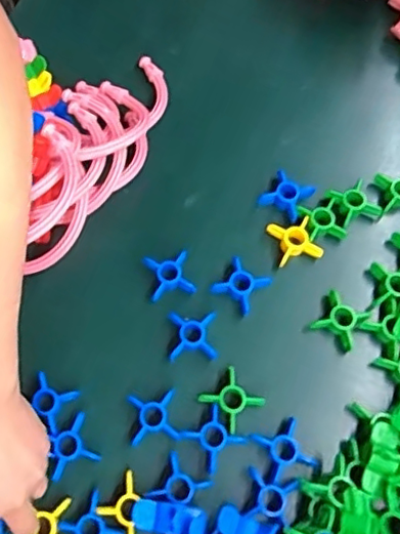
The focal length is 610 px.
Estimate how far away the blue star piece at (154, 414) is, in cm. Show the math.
Endpoints: (130, 396), (136, 445)
Physical size ~ 4.3 cm
Size in the image = sqrt((136 - 130)**2 + (445 - 396)**2) = 49 px
Distance = focal length * physical size / size in the image = 610 * 4.3 / 49 = 53.5 cm
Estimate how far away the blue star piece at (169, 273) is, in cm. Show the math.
Endpoints: (150, 297), (196, 287)
Physical size ~ 4.5 cm
Size in the image = sqrt((196 - 150)**2 + (297 - 287)**2) = 47 px
Distance = focal length * physical size / size in the image = 610 * 4.5 / 47 = 58.4 cm
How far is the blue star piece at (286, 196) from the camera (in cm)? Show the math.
Endpoints: (259, 196), (297, 218)
Physical size ~ 4.4 cm
Size in the image = sqrt((297 - 259)**2 + (218 - 196)**2) = 44 px
Distance = focal length * physical size / size in the image = 610 * 4.4 / 44 = 61.0 cm
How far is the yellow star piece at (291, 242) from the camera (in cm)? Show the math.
Endpoints: (278, 262), (324, 251)
Physical size ~ 4.6 cm
Size in the image = sqrt((324 - 278)**2 + (262 - 251)**2) = 47 px
Distance = focal length * physical size / size in the image = 610 * 4.6 / 47 = 59.7 cm
